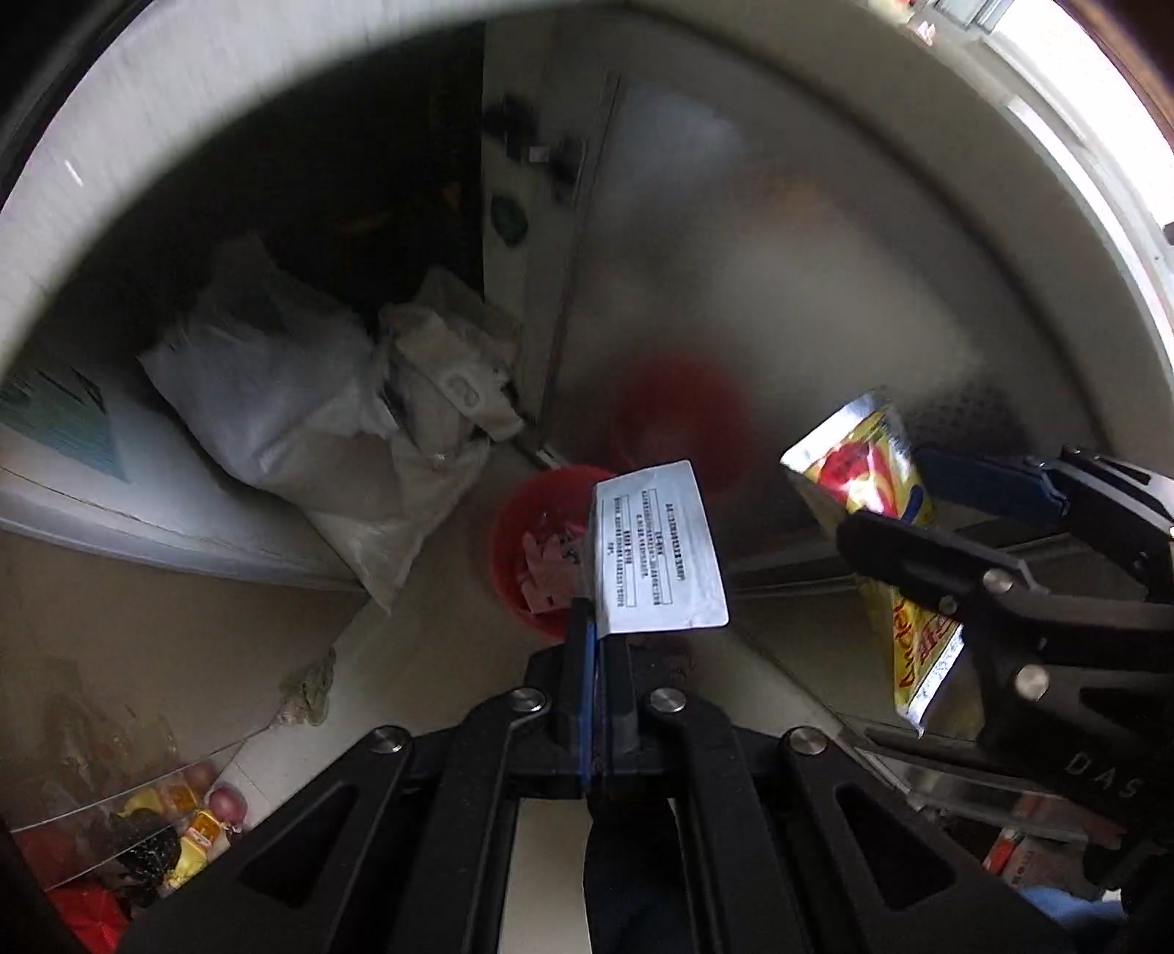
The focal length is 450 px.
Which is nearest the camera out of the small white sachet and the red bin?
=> The small white sachet.
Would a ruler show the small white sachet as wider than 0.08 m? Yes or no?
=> No.
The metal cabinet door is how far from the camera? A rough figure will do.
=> 0.23 m.
